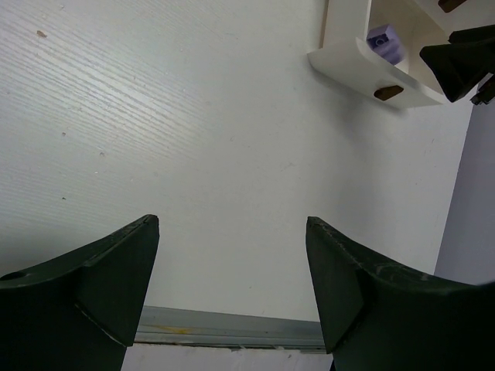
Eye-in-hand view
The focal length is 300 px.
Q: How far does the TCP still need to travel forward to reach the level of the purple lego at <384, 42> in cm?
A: 38.1 cm.
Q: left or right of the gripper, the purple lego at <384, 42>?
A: Right.
